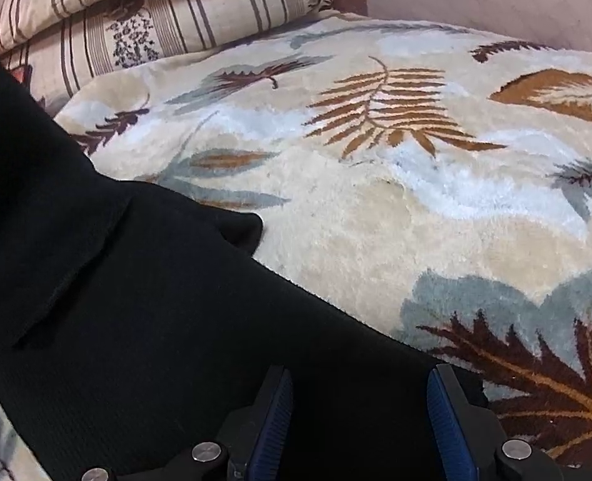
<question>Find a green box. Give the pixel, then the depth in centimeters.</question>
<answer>I don't see the green box anywhere in the frame.</answer>
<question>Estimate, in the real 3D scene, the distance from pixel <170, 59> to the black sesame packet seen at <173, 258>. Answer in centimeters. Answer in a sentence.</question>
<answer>This photo doesn't show any black sesame packet.</answer>
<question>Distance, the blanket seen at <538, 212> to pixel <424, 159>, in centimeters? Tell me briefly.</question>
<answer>About 7.5 centimeters, straight-line.</answer>
